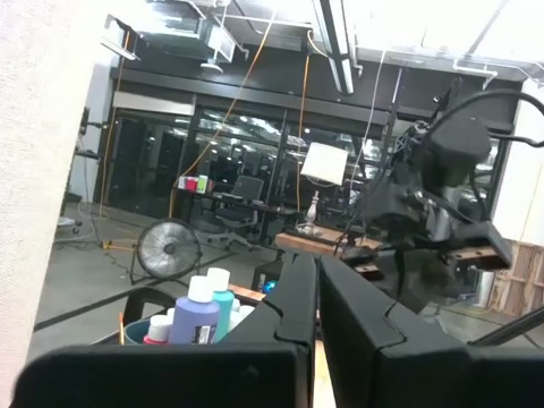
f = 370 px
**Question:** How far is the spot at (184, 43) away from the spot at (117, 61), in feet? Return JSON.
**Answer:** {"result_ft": 3.5}

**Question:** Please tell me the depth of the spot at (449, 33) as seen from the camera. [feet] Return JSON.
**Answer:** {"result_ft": 11.3}

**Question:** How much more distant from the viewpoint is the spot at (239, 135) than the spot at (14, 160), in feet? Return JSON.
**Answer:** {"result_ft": 14.5}

